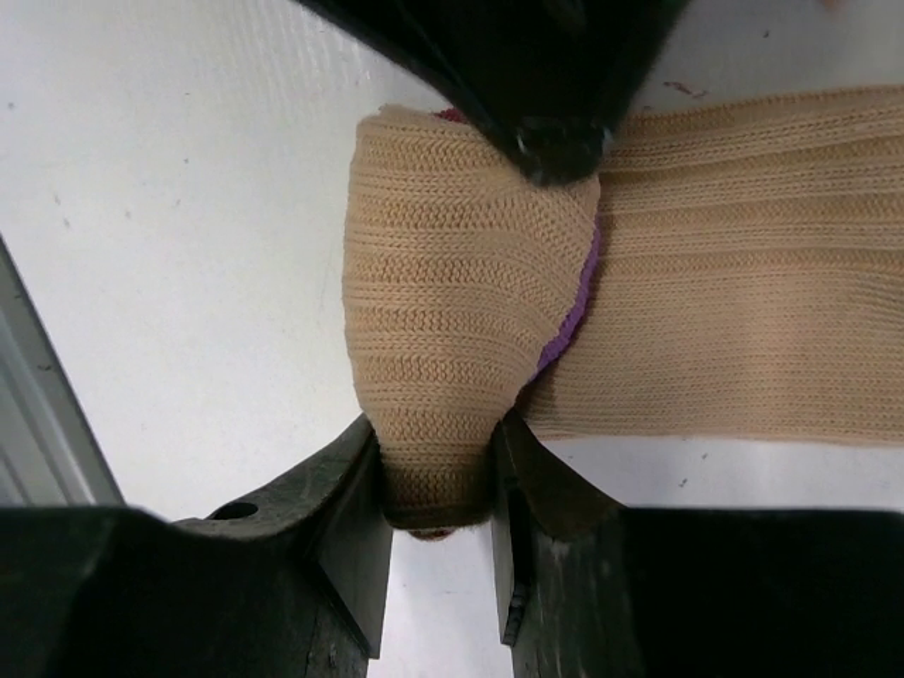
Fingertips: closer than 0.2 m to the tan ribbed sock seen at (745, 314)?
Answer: yes
